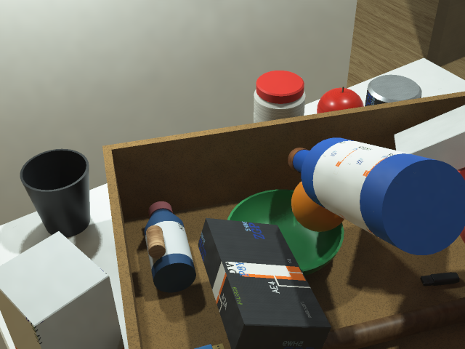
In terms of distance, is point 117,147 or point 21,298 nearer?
point 21,298

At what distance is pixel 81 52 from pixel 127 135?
0.630 feet

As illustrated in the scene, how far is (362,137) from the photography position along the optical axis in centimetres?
82.0

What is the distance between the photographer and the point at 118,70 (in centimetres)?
102.2

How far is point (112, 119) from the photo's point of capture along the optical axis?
42.12 inches

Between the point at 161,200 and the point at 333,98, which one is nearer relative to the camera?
the point at 161,200

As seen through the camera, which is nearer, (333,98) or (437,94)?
(333,98)

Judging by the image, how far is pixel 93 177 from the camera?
1115 mm

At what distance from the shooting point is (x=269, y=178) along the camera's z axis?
2.710 feet

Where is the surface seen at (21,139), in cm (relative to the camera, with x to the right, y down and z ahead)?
(-34.0, -5.6, 99.1)

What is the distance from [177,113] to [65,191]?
44.4 centimetres

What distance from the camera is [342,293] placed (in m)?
0.71

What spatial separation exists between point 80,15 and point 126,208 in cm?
32.7

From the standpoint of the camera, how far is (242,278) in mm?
598

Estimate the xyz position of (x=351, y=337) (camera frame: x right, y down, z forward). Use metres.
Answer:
(0.123, 0.168, 0.638)

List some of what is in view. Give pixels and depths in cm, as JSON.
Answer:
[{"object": "cup", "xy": [62, 202], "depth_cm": 74.3}, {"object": "cylinder", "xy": [155, 241], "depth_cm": 68.3}]

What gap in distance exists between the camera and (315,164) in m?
0.61

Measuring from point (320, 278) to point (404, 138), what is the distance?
194mm
